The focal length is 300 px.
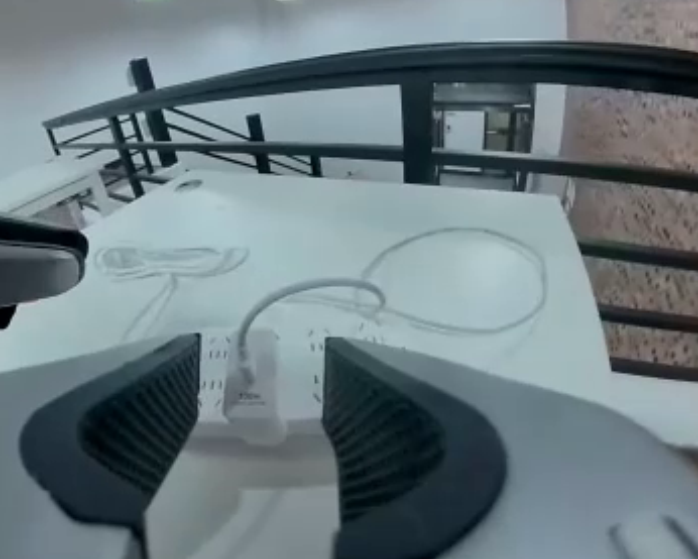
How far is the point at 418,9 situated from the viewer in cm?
359.5

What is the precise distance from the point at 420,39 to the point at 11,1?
5.73 m

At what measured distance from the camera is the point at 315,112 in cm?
454.6

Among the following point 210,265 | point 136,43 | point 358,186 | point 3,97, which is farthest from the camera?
point 136,43

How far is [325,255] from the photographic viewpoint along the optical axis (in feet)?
1.27

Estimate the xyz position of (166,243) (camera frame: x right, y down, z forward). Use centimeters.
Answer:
(-28.7, -4.6, 42.6)

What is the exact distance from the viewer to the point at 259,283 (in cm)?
34.8

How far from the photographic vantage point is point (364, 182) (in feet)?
1.82

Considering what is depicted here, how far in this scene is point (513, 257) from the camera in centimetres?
35.4

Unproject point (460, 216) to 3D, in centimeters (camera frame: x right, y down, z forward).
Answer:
(16.0, -8.2, 43.2)

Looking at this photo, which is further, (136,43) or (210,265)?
(136,43)

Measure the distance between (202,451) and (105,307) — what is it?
0.749ft

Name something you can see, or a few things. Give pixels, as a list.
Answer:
- charger (255, 394)

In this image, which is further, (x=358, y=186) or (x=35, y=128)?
(x=35, y=128)

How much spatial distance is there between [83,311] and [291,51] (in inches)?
235.28

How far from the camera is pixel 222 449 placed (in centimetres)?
20.2

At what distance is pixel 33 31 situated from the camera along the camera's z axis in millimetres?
1414

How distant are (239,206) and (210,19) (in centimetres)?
511.4
